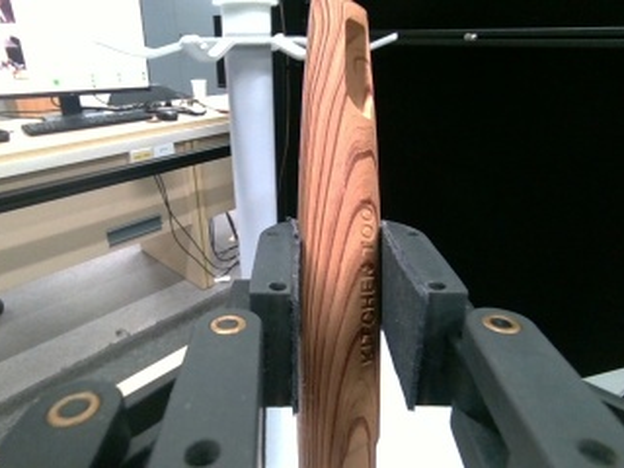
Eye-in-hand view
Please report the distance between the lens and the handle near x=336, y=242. ~9.8 cm
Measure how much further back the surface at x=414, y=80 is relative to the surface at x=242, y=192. ~107.4 cm
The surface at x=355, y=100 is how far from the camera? ~10.1 cm
